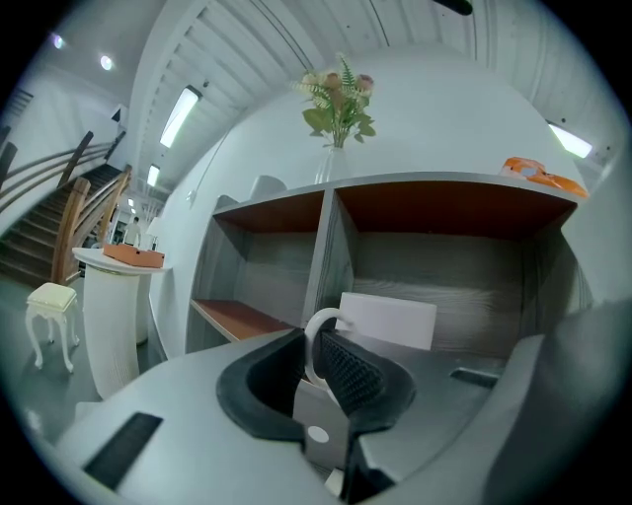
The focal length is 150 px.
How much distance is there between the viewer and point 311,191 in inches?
6.90

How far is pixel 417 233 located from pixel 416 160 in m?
0.176

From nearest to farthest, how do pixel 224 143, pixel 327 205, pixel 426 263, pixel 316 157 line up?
pixel 327 205 < pixel 426 263 < pixel 316 157 < pixel 224 143

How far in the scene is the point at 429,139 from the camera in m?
0.246

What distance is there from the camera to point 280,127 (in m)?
0.597

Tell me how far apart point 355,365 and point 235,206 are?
30.6 cm

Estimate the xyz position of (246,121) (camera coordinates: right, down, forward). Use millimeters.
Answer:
(-624, -1176, 1003)

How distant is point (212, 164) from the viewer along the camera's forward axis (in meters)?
1.062

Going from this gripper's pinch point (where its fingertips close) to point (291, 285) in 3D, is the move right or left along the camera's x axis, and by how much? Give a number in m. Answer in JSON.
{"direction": "left", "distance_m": 0.060}

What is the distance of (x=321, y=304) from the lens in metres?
0.147

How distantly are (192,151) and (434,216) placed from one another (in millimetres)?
3571

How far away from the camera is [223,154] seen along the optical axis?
3.179ft

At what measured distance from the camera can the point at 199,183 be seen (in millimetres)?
1084

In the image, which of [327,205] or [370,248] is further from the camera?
[370,248]

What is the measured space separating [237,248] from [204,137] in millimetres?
2786

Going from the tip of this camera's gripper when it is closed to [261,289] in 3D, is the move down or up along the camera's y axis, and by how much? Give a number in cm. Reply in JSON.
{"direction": "down", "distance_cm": 3.9}

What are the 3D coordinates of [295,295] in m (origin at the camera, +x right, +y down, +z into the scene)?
(-0.043, 0.090, 0.303)

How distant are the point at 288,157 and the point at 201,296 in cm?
51.3

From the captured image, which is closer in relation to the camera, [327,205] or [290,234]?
[327,205]

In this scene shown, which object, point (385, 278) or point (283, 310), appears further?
point (283, 310)

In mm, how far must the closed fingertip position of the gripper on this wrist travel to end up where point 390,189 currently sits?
143

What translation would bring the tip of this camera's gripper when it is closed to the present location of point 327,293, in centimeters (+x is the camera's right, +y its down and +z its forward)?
(0.4, -0.9, 4.9)

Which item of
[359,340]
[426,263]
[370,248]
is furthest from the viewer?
[370,248]

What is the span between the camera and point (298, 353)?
9.5 centimetres

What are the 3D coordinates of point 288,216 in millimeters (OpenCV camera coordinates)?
(-49, -65, 261)

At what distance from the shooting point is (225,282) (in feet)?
1.185

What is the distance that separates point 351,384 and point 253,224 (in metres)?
0.352
